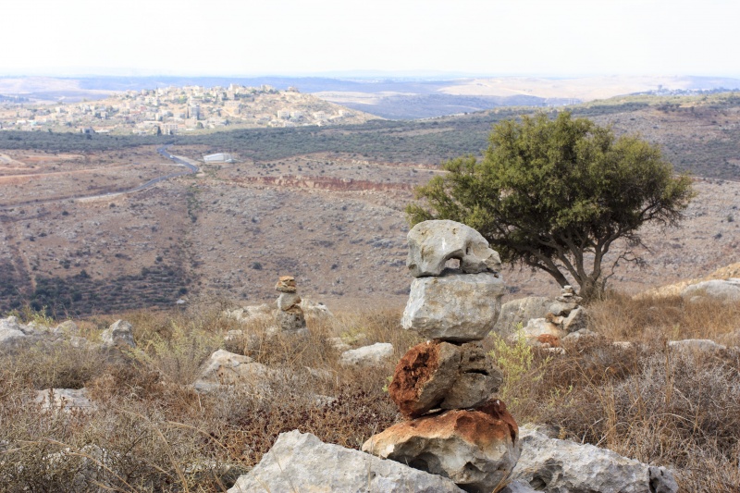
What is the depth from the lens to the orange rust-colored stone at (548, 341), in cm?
859.4
